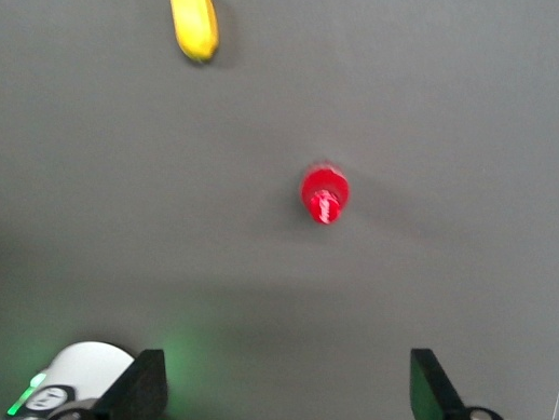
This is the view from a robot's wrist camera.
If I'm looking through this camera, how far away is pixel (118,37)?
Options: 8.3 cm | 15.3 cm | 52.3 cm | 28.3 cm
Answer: 52.3 cm
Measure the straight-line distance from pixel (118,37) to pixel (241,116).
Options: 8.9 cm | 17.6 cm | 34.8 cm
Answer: 17.6 cm
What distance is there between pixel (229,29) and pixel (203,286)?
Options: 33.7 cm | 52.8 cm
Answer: 33.7 cm
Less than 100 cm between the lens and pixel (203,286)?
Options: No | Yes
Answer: Yes
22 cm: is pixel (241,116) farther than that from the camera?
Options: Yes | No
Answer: Yes
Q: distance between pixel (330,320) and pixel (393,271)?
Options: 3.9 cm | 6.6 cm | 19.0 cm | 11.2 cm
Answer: 11.2 cm
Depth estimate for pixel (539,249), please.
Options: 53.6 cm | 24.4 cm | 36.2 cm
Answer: 53.6 cm
